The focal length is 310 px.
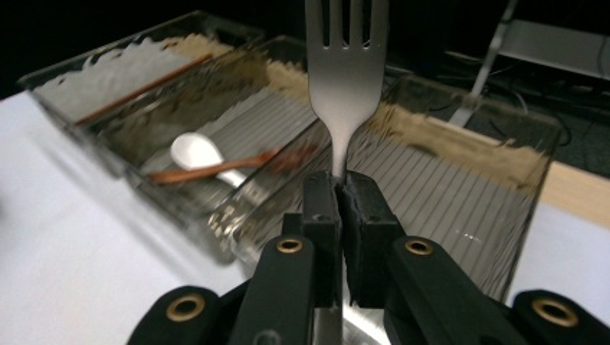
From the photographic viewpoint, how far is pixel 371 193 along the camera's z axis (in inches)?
3.43

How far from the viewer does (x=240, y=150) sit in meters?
0.373

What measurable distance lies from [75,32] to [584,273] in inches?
36.39

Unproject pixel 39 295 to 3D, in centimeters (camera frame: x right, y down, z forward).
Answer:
(-22.3, 10.3, 26.1)

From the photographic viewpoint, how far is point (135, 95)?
463mm

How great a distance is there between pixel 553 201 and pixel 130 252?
416 millimetres

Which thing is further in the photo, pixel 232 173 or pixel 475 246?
pixel 232 173

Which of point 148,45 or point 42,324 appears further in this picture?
point 148,45

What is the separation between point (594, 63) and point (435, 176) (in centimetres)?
133.1

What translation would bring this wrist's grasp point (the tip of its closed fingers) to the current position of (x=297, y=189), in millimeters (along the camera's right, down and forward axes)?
(-15, 7, 141)

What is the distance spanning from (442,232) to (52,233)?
374mm

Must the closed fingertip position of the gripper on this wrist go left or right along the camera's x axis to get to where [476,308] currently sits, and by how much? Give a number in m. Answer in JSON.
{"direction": "right", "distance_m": 0.020}

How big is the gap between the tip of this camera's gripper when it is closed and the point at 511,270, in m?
0.145

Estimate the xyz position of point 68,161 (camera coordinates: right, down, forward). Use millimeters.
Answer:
(-286, -13, 375)

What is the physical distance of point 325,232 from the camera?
0.240 feet

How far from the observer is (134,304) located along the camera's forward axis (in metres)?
0.252

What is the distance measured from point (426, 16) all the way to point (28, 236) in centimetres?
153.4

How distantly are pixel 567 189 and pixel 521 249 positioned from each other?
192 millimetres

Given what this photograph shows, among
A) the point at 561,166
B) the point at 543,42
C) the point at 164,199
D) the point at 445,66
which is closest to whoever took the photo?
the point at 164,199

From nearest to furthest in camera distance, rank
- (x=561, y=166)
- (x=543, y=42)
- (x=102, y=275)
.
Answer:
(x=102, y=275)
(x=561, y=166)
(x=543, y=42)

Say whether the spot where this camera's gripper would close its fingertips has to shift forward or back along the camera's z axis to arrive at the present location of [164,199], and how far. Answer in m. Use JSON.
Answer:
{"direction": "forward", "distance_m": 0.122}

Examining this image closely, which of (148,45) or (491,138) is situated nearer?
(491,138)

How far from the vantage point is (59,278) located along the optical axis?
10.67 inches

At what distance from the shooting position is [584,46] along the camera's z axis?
1.169 m

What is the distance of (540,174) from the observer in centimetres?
24.6

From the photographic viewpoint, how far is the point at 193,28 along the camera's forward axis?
0.502 metres

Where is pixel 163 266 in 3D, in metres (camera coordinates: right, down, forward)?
(-0.124, 0.083, 0.274)
